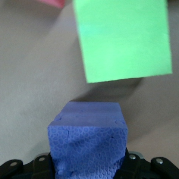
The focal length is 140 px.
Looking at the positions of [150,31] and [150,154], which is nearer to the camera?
[150,31]

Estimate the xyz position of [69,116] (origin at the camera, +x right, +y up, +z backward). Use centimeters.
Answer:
(-1.6, -2.2, -12.2)

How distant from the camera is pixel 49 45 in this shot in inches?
6.34

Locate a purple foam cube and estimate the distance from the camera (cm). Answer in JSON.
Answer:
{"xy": [87, 140], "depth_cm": 10.3}

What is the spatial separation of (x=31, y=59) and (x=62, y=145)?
4.14 inches

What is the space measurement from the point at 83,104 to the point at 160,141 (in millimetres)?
103

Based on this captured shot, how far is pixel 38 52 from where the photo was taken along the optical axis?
164 millimetres

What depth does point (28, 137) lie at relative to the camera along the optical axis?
0.185 meters

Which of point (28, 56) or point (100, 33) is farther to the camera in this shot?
point (28, 56)

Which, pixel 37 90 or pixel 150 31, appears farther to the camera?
pixel 37 90

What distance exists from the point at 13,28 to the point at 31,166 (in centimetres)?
14.0

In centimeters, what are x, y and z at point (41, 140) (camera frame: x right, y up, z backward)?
(-5.9, -6.3, -18.4)

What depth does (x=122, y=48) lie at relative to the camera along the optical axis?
9.6 cm

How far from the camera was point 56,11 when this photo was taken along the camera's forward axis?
0.153 m

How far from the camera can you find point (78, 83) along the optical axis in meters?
0.165

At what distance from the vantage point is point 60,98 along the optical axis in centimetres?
17.1

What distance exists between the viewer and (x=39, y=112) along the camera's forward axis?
6.98 inches

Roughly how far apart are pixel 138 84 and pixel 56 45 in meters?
0.100
